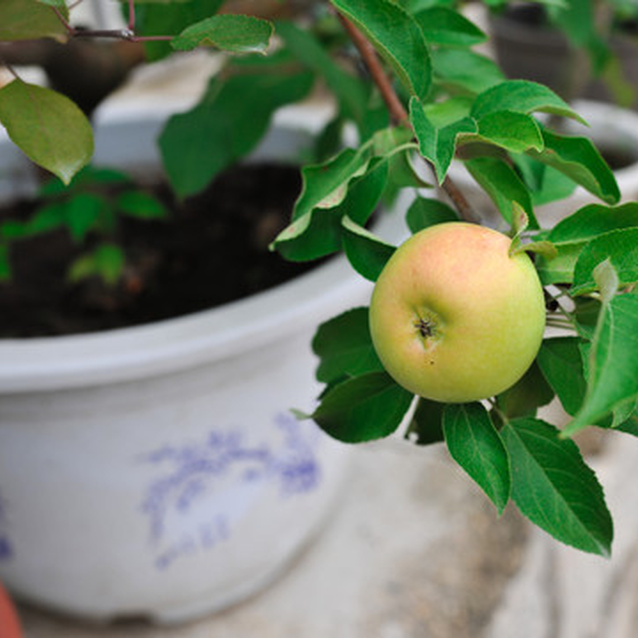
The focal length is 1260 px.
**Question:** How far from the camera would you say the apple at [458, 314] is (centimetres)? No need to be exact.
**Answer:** 48 centimetres

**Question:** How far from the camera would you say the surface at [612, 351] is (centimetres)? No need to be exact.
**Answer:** 43 centimetres

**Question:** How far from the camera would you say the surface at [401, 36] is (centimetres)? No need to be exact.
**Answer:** 51 centimetres

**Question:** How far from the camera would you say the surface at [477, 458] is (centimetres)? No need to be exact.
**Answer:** 50 centimetres

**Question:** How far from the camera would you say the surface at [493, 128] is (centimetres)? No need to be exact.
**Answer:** 50 centimetres

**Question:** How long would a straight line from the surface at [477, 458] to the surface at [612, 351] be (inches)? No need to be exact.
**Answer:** 3 inches

